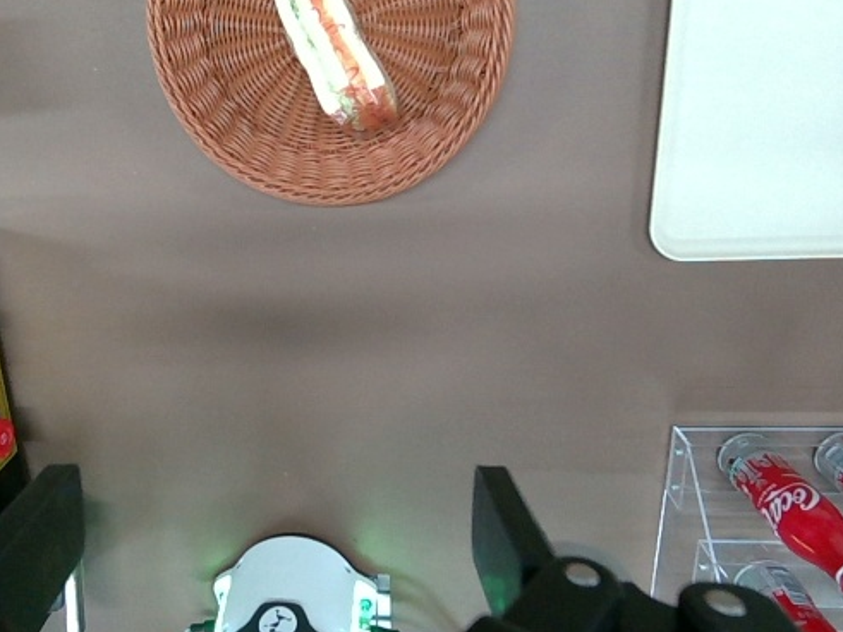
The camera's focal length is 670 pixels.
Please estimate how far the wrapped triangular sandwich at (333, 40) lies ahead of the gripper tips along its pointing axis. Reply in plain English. Only counting the approach direction, the wrapped triangular sandwich at (333, 40) is forward of the fingertip plane by 0.359 m.
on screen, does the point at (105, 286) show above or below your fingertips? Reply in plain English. In the picture, the point at (105, 286) is above the fingertips.
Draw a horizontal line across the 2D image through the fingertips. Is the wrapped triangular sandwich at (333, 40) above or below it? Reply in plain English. The wrapped triangular sandwich at (333, 40) appears above the fingertips in the 2D image.
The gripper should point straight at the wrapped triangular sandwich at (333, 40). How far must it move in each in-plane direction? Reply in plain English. Relative to where the gripper currently aims, the wrapped triangular sandwich at (333, 40) lies 0.015 m right and 0.160 m up.
